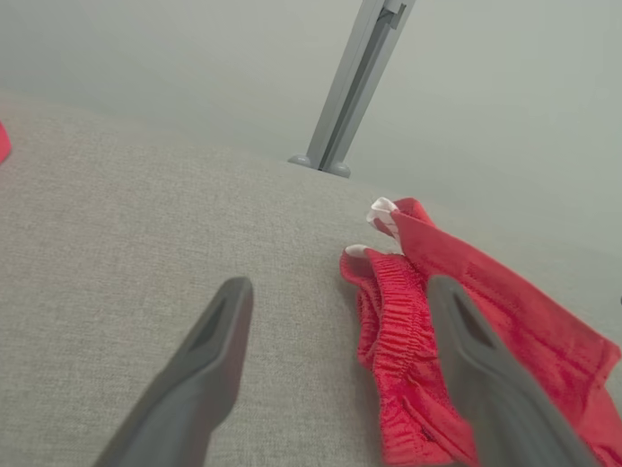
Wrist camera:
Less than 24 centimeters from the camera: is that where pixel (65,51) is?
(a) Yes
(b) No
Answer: b
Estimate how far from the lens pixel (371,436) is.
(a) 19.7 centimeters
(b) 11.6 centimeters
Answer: a
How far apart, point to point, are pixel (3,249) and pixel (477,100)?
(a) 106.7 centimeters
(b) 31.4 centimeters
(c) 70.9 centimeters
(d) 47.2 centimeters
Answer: c
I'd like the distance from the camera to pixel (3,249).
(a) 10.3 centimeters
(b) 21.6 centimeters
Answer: b
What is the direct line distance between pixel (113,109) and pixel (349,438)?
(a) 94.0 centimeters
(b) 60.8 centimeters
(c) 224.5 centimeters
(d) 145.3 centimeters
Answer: b
